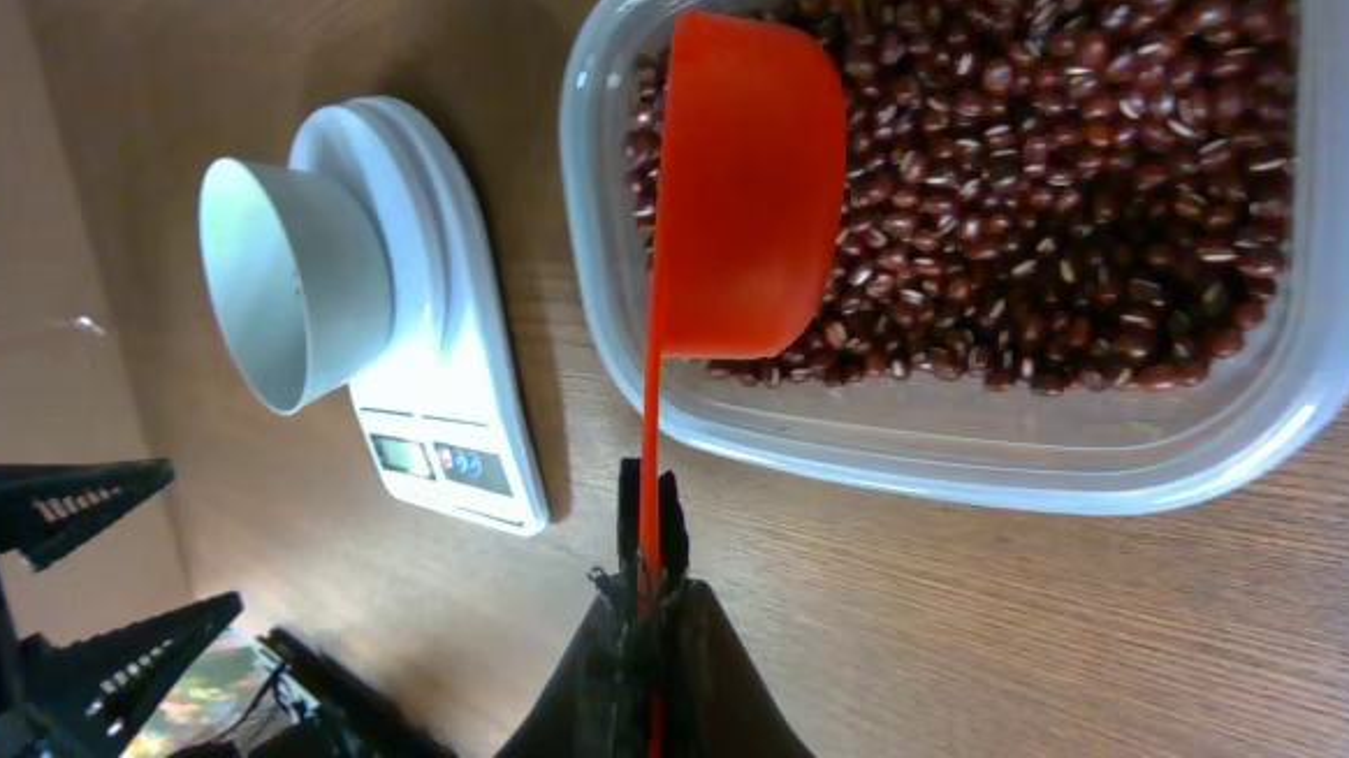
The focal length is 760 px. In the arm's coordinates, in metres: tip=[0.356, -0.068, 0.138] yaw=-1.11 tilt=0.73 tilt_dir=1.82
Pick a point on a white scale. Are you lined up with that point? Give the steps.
White scale: at (434, 397)
Where the gripper would land, going straight down: (950, 413)
Error right in the picture ≈ -0.273 m
Error up in the picture ≈ -0.077 m (as if seen from straight overhead; perspective puts the point's pixel above the landing spot)
Picture right, in the arm's axes = (cos(yaw), sin(yaw)) = (cos(-1.11), sin(-1.11)) = (0.445, -0.896)
Picture up, in the arm's axes = (-sin(yaw), cos(yaw)) = (0.896, 0.445)
Move = error right × picture right + error up × picture up = -0.273 × (0.445, -0.896) + (-0.077) × (0.896, 0.445) = (-0.190, 0.210) m
New position = tip + move = (0.356, -0.068) + (-0.190, 0.210) = (0.166, 0.142) m
Distance to move = √((-0.190)² + 0.210²) = 0.283 m
Lined up (within 0.02 m)? 0.283 ≥ 0.02, so no
